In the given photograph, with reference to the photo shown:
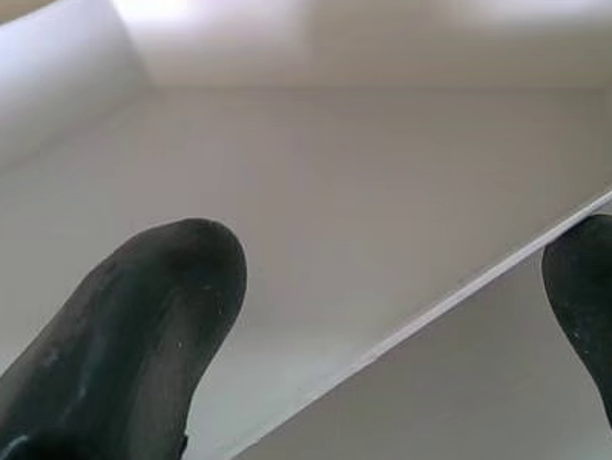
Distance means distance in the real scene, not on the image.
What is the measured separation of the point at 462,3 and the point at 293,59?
0.034 meters

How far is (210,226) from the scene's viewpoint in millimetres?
92

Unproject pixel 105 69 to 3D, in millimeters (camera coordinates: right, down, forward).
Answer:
(-39, -31, 122)

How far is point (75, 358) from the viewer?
0.063 meters

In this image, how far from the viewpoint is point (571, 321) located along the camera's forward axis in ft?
0.310

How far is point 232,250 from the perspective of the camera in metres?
0.093

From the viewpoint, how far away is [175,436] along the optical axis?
78 millimetres

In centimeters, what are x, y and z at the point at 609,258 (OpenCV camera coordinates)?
(4.0, 0.4, 8.0)

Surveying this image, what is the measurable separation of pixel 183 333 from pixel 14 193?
2.58 inches

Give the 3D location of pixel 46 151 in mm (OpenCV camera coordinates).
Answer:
(-53, -16, 129)

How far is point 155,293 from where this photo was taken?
0.074 meters

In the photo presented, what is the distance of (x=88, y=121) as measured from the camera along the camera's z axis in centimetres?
13.1

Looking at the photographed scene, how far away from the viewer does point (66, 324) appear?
6.6 cm

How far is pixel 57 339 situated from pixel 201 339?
25 mm

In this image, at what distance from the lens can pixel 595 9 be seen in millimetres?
110
